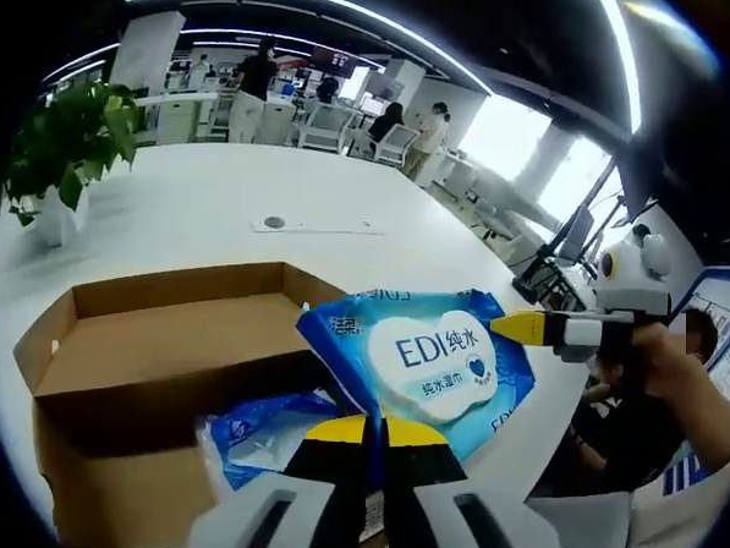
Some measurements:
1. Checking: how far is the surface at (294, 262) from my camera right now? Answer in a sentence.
Measured from the camera, the surface at (294, 262) is 39.9 cm away.
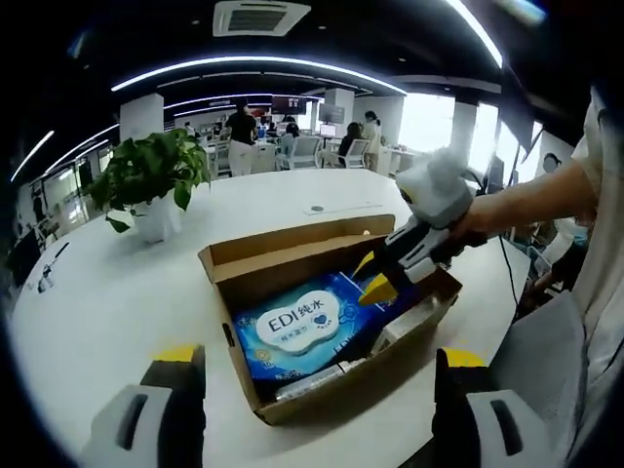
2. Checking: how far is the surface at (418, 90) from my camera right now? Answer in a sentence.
Measured from the camera, the surface at (418, 90) is 342.9 cm away.
